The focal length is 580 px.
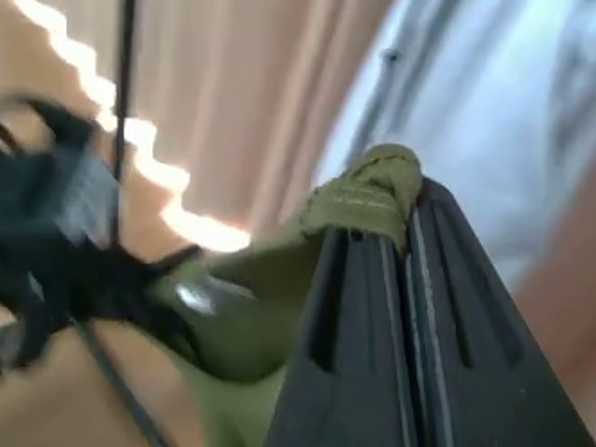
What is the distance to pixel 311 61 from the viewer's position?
31.24 inches

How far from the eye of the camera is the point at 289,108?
86.3 centimetres

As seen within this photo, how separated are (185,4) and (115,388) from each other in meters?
0.626

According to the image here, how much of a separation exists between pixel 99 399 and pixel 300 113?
0.546 metres

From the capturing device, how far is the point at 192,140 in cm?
116.2

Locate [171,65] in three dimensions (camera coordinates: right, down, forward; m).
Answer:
(-0.220, -0.279, 1.052)

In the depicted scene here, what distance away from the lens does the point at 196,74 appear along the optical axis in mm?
1050

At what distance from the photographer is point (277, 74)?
2.757 ft

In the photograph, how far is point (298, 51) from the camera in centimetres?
79.5

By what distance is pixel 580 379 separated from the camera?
706 millimetres

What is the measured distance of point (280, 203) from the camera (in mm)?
1007

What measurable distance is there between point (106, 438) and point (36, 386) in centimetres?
14.3

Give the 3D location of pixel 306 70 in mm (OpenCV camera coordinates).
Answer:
(13, -211, 810)

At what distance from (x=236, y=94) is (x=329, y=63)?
200 mm

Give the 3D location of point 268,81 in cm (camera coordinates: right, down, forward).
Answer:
(-4.1, -20.7, 85.9)

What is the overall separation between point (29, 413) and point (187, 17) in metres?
0.666

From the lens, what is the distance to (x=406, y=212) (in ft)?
0.367
